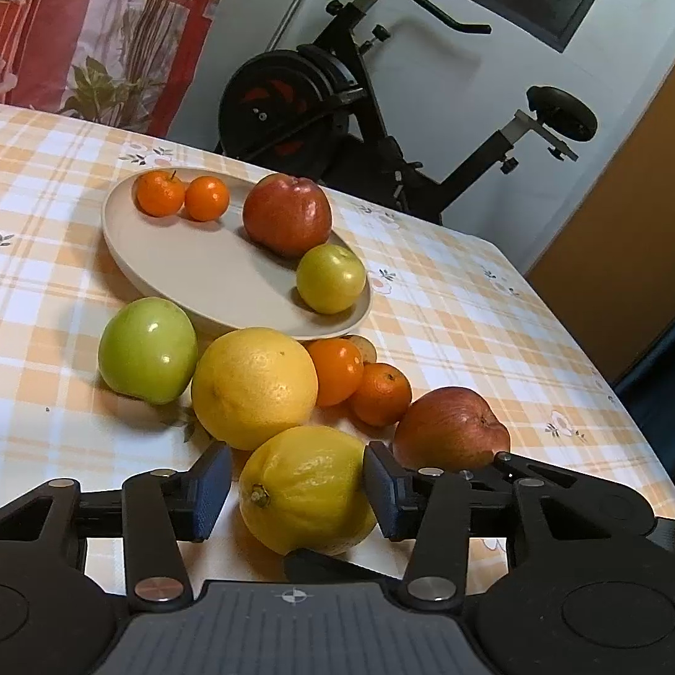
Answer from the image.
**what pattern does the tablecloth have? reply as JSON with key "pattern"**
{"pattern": "checked with small flowers"}

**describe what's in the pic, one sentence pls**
A black gripper is at a yellow lemon-like fruit on a covered table with other fruit and a plate, and an exercise bike stands behind it.

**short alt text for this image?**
Robot gripper among assorted fruit

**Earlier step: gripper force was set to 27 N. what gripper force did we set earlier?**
The gripper force was set to 27 N.

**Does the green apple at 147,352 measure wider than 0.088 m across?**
No

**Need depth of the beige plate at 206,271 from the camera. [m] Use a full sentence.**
The distance from the camera to the beige plate at 206,271 is 0.301 m.

